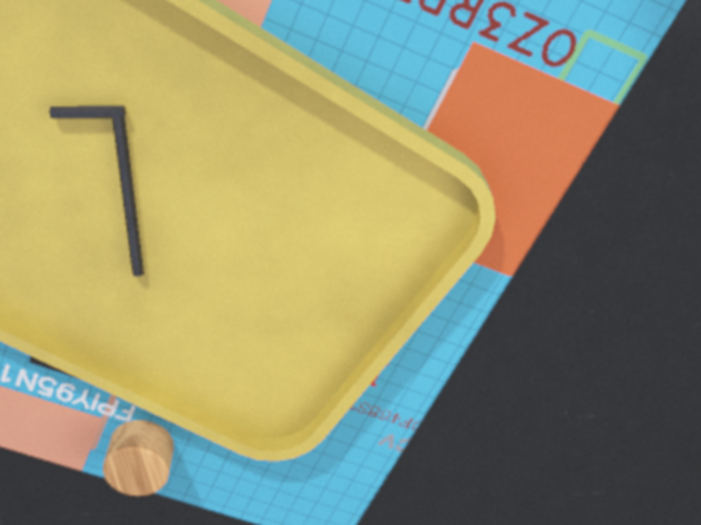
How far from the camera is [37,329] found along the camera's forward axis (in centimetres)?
40.1

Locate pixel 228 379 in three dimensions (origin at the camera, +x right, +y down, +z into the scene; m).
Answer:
(-0.055, 0.053, 0.418)

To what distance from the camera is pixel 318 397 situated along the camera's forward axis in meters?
0.424

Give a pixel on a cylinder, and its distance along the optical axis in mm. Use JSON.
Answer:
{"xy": [138, 457], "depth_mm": 417}

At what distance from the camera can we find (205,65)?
13.46 inches

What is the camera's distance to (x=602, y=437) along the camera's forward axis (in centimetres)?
136.2

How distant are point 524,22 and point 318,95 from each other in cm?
8.1

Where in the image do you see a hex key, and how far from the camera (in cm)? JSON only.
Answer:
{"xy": [123, 170], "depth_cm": 35.8}

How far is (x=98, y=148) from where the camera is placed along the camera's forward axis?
358mm

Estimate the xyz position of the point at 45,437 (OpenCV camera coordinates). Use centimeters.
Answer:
(-14.5, 8.3, 43.6)

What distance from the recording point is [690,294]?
123.8 cm

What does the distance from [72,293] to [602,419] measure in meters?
1.089

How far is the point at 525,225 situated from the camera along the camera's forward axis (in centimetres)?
38.4

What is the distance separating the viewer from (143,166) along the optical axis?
1.189 feet

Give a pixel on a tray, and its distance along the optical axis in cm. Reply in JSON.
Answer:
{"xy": [29, 203], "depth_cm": 36.9}
